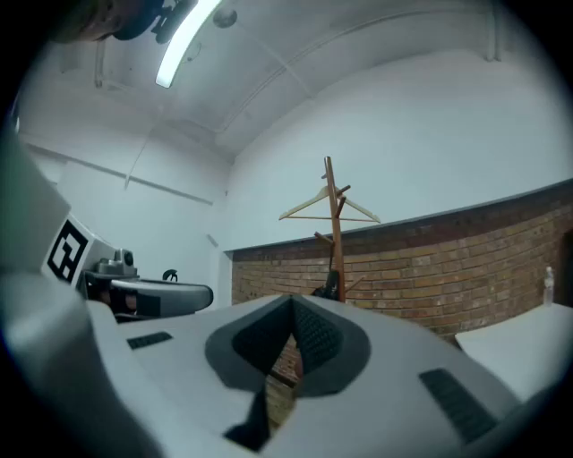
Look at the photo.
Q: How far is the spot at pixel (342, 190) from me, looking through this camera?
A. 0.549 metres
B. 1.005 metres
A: A.
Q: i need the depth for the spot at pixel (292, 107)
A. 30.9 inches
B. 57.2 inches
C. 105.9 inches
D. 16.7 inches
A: B.
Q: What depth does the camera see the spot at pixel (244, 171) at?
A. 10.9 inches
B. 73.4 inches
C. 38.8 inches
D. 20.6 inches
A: B.
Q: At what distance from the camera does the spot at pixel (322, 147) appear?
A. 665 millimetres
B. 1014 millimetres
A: B.
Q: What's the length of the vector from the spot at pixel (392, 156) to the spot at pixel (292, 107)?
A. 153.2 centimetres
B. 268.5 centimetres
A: A.
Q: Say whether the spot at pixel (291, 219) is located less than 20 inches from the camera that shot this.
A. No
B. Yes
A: A.
